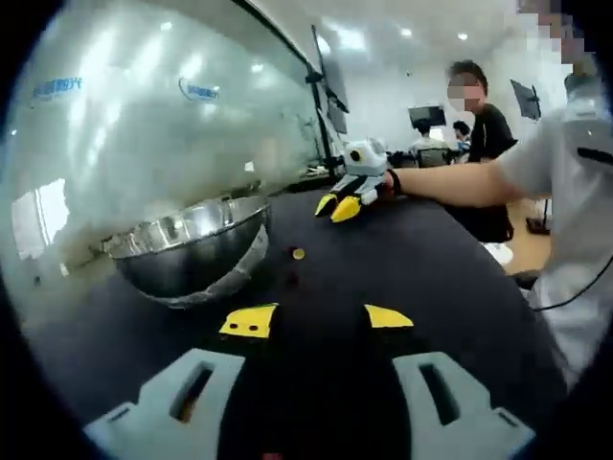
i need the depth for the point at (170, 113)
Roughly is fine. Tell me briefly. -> About 50 centimeters from the camera.
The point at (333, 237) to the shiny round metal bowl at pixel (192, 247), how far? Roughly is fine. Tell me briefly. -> Roughly 23 centimeters in a straight line.
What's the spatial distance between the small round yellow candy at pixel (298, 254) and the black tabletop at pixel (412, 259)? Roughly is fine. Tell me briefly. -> Estimated: 15 centimeters.
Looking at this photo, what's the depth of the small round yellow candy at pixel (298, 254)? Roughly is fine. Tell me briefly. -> It's 28 centimeters away.
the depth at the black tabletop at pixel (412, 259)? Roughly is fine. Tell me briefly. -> About 21 centimeters.
